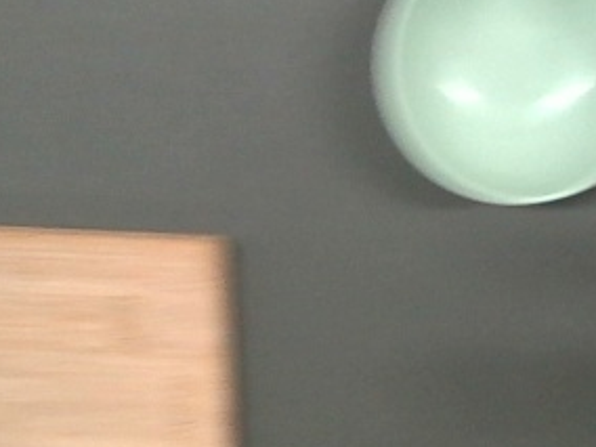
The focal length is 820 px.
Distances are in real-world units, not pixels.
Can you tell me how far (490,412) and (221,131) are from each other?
23.0 cm

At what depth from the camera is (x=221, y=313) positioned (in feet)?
1.60

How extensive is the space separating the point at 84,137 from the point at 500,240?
0.816ft

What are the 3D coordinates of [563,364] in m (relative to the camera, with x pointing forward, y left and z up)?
(0.465, -0.157, -0.083)

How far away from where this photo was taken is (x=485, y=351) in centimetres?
47.3

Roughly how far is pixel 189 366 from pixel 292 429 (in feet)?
0.25

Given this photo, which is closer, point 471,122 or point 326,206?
point 471,122

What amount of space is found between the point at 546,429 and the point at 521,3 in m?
0.25

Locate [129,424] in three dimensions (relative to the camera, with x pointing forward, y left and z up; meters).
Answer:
(0.516, 0.103, -0.125)

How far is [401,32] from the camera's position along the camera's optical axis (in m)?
0.40

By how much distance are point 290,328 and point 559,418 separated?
0.559 ft

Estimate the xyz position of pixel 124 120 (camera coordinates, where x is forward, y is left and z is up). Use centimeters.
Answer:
(48.4, 9.9, 5.9)

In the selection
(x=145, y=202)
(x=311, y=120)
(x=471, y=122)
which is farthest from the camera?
(x=145, y=202)

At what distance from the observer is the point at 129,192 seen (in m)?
0.49

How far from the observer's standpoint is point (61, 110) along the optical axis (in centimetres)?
49.0

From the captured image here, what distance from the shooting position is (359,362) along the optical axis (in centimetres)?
48.9

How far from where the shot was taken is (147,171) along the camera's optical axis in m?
0.49

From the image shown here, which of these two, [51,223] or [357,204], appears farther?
[51,223]

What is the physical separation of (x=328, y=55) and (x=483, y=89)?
0.09 m

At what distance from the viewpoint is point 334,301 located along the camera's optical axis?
48.4 centimetres

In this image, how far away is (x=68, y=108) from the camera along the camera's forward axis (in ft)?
1.60

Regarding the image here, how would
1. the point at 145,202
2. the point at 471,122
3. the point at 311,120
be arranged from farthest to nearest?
the point at 145,202
the point at 311,120
the point at 471,122
